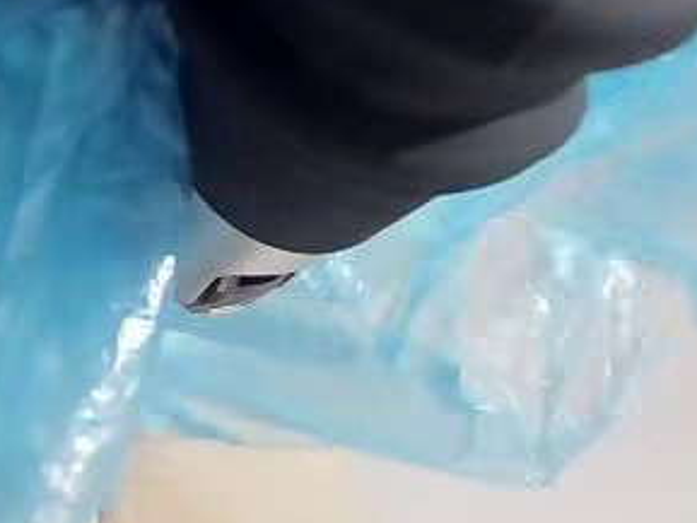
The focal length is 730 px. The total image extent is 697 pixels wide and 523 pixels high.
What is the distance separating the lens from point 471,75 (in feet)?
0.32

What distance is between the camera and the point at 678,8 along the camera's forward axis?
0.09m

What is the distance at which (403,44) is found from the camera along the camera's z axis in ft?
0.31

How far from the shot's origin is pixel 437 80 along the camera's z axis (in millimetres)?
99

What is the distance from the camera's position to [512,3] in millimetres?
87
